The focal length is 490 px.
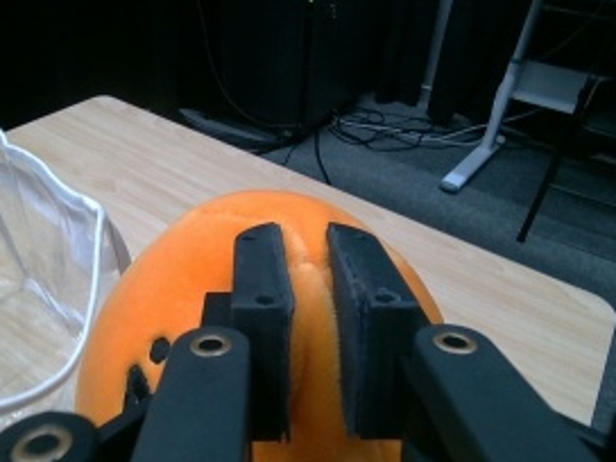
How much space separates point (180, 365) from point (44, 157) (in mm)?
697

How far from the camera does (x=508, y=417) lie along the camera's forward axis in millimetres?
59

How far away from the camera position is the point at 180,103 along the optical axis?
1.994 meters

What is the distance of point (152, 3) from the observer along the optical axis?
1.627 metres

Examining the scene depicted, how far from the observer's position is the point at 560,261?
5.252ft

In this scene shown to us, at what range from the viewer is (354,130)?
2.190 metres

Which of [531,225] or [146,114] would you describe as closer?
[146,114]

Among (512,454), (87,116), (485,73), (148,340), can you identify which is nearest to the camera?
(512,454)

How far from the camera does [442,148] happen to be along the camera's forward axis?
2.124 m

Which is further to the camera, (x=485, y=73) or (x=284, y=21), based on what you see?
(x=485, y=73)

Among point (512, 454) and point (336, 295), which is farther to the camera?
point (336, 295)

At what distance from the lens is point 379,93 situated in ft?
7.945

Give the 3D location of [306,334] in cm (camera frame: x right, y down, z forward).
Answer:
(0.0, 1.9, 9.3)

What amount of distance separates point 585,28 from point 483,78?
1.363 ft

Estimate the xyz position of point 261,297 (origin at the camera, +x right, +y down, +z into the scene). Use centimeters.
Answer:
(-0.8, 1.1, 7.9)

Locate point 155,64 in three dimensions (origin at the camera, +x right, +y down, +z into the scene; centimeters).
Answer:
(-56.7, -61.7, 177.2)

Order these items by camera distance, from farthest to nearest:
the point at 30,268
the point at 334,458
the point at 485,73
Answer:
1. the point at 485,73
2. the point at 30,268
3. the point at 334,458

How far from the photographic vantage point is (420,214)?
5.739 feet

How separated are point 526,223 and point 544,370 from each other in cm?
130.1

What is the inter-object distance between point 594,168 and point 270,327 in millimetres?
2288

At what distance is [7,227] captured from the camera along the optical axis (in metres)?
0.414

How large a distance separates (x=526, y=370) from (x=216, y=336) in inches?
17.34

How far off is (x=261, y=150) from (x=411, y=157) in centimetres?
60.9
